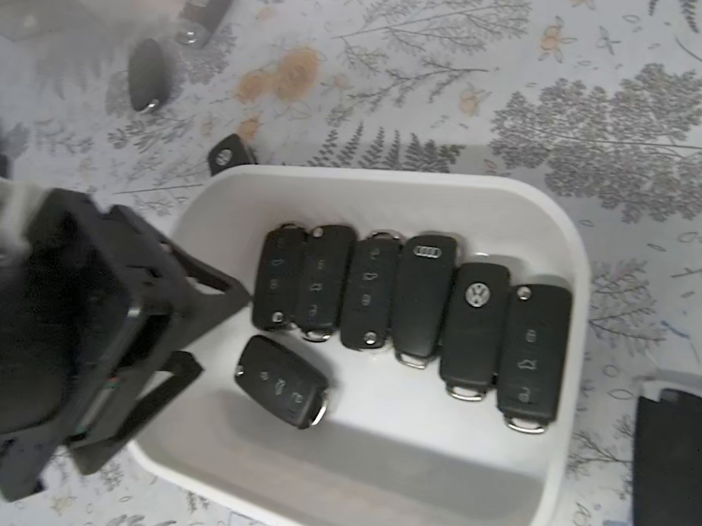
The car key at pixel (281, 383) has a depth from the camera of 12.3 in.
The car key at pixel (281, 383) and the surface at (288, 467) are 1.8 in apart.
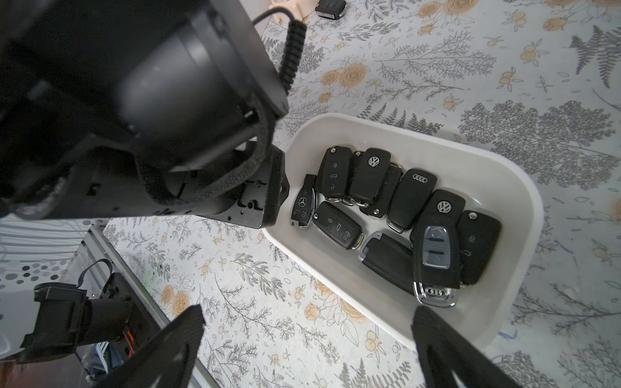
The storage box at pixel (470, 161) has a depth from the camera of 7.8 in.
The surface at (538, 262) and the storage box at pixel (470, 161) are 4.1 in apart.
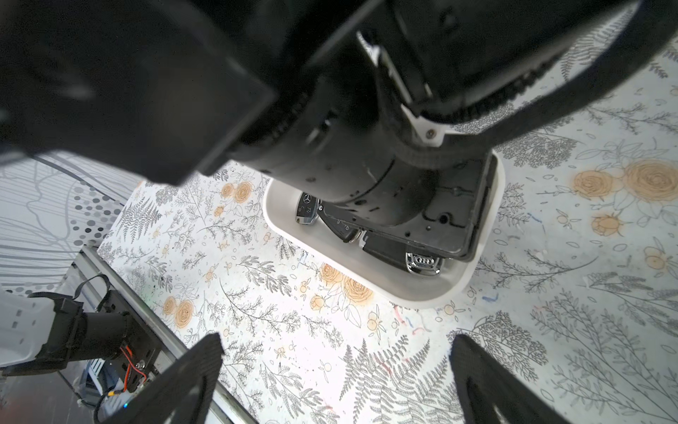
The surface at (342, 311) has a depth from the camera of 11.1 in.
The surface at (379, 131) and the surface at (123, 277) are 23.8 in apart.
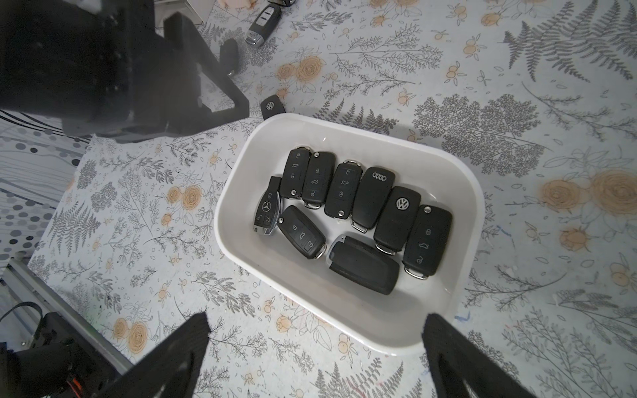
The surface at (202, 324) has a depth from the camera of 3.6 in.
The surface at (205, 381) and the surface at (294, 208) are 9.0 in apart.
